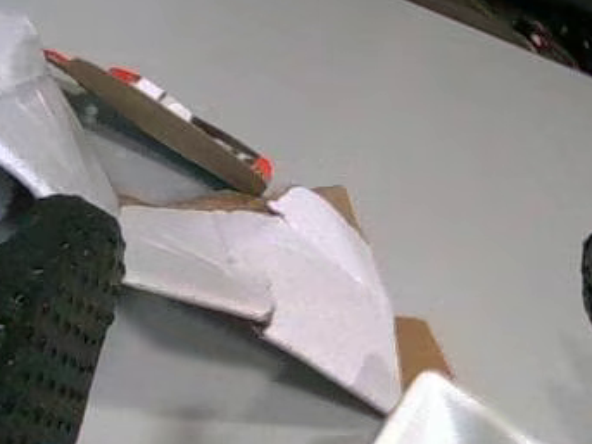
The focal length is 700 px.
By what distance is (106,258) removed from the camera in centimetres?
9.5

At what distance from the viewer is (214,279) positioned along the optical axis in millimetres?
197

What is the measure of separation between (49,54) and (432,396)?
17.6 centimetres

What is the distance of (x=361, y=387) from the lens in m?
0.209

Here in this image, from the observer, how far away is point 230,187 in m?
0.286

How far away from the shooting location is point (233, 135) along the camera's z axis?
12.62 inches

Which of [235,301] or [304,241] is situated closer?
[235,301]

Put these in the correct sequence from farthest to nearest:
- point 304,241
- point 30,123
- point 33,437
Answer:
point 304,241
point 30,123
point 33,437

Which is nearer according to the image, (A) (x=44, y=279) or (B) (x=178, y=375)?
(A) (x=44, y=279)

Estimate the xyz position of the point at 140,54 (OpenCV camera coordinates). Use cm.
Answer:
(-7.7, -8.4, 34.4)

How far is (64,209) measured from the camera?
9.3cm

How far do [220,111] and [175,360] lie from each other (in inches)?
5.98

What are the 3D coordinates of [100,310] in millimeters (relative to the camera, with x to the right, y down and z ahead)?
(-26, 12, 95)

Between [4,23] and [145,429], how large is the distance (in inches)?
5.49

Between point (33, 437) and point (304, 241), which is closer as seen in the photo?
point (33, 437)

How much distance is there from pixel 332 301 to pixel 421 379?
1.53 inches

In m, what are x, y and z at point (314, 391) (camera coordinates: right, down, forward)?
(0.006, 0.054, 0.228)

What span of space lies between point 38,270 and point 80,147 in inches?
5.79

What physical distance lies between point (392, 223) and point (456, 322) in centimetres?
5.7

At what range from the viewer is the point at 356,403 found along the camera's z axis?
0.758ft

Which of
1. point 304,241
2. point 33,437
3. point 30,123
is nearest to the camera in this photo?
point 33,437

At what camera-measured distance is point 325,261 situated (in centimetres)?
23.8

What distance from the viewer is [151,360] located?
0.211m
